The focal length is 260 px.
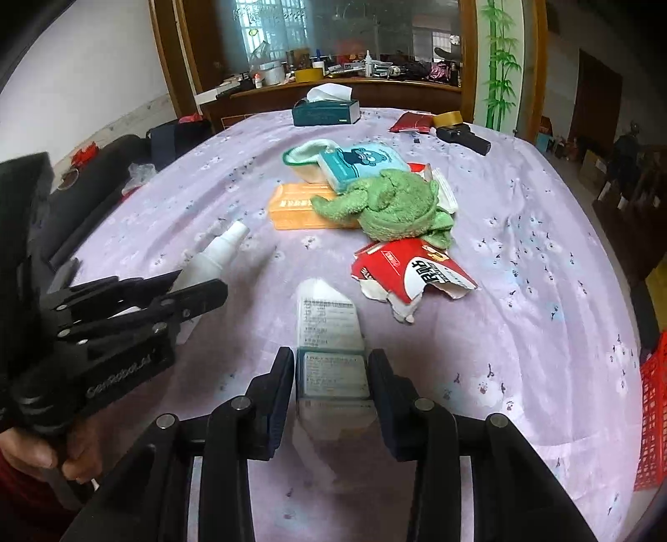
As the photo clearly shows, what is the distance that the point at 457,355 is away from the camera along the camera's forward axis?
15.7 cm

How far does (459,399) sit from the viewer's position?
0.137 meters

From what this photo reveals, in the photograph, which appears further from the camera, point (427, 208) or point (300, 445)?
point (427, 208)

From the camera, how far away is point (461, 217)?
252mm

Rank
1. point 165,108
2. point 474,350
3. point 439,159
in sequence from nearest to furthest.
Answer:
1. point 474,350
2. point 439,159
3. point 165,108

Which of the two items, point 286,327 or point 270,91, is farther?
point 270,91

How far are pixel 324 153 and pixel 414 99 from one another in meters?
0.735

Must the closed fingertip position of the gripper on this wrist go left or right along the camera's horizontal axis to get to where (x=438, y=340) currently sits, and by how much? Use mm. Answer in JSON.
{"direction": "right", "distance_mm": 76}

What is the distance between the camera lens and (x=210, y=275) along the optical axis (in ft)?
0.520

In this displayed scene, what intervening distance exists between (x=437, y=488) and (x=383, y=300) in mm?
151

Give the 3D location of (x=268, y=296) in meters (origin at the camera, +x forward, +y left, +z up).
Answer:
(0.210, 0.050, -0.006)

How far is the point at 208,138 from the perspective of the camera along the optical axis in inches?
42.50

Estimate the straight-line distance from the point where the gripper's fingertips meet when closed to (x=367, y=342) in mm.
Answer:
50

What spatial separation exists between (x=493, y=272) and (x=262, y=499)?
25.1 cm

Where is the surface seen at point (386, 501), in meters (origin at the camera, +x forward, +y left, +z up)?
(0.105, -0.033, -0.120)

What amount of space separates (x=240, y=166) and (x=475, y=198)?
351 millimetres

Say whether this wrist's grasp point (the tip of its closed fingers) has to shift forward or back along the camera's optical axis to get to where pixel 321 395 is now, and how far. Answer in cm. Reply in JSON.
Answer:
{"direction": "back", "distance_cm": 3.3}

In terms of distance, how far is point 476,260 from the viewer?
0.683 ft

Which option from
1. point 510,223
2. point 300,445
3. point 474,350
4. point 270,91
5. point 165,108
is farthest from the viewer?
point 165,108

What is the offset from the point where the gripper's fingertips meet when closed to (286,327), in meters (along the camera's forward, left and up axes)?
(0.060, 0.033, 0.008)

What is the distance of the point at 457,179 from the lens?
30.8 cm

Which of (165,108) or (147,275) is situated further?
(165,108)

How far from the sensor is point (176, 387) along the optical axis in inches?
6.35

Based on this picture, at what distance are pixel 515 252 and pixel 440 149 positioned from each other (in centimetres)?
27.6

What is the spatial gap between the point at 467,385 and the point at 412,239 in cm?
11.8

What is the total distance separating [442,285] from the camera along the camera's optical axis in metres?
0.164

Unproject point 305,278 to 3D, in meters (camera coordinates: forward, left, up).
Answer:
(0.217, 0.019, 0.008)
